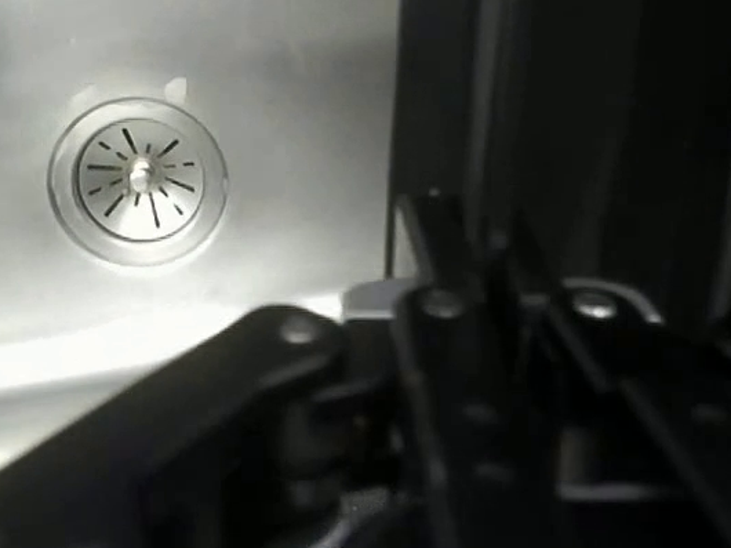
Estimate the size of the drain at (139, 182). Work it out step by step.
True span ≈ 11.4 cm
Edges: (50, 182), (225, 182)
Span in pixels = 225 − 50 = 175 px
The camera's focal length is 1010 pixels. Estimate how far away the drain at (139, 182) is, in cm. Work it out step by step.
Depth = focal length × true span ÷ span in pixels = 1010 × 11.4 ÷ 175 = 65.8 cm
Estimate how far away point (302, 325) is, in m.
0.121
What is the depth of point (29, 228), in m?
0.669
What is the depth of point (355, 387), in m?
0.121
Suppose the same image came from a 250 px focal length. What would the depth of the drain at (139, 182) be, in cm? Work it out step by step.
Depth = focal length × true span ÷ span in pixels = 250 × 11.4 ÷ 175 = 16.3 cm
